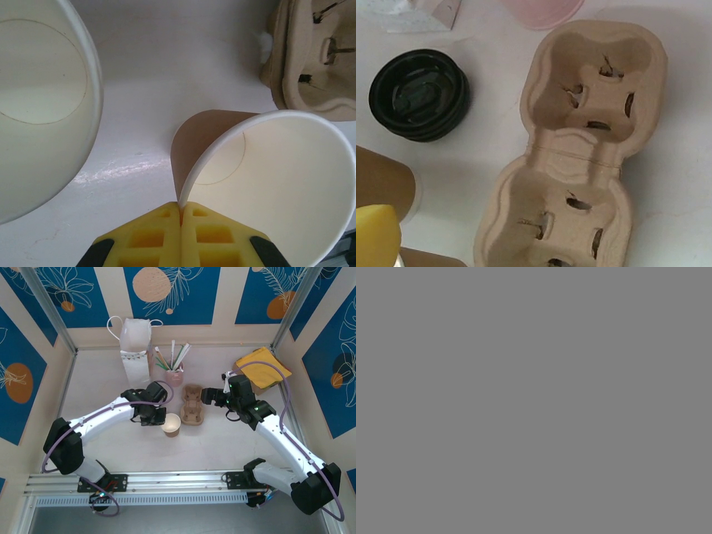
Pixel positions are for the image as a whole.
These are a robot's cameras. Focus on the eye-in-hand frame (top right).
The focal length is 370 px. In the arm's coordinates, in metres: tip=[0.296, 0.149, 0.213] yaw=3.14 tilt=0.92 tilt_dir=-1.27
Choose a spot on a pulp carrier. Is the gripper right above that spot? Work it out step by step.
Pulp carrier: pixel (577, 178)
Going straight down, the gripper lands at: (679, 238)
Error right in the image: about -0.058 m
Error up in the image: about 0.039 m
Image right, in the arm's axes = (cos(yaw), sin(yaw)) = (cos(3.14), sin(3.14)) = (-1.000, 0.002)
Image up, in the arm's axes = (-sin(yaw), cos(yaw)) = (-0.002, -1.000)
Move = error right * image right + error up * image up = -0.058 * (-1.000, 0.002) + 0.039 * (-0.002, -1.000) = (0.058, -0.039) m
Target = tip + move = (0.296, 0.149) + (0.058, -0.039) = (0.354, 0.110) m
Length of the move = sqrt(0.058^2 + (-0.039)^2) = 0.070 m
Lined up (within 0.02 m)? 0.070 >= 0.02, so no
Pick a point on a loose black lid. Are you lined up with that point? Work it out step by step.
Loose black lid: pixel (420, 95)
Going straight down, the gripper lands at: (679, 238)
Error right in the image: about -0.244 m
Error up in the image: about 0.138 m
Image right, in the arm's axes = (cos(yaw), sin(yaw)) = (cos(3.14), sin(3.14)) = (-1.000, 0.002)
Image up, in the arm's axes = (-sin(yaw), cos(yaw)) = (-0.002, -1.000)
Move = error right * image right + error up * image up = -0.244 * (-1.000, 0.002) + 0.138 * (-0.002, -1.000) = (0.244, -0.138) m
Target = tip + move = (0.296, 0.149) + (0.244, -0.138) = (0.540, 0.011) m
Length of the move = sqrt(0.244^2 + (-0.138)^2) = 0.280 m
Lined up (within 0.02 m)? 0.280 >= 0.02, so no
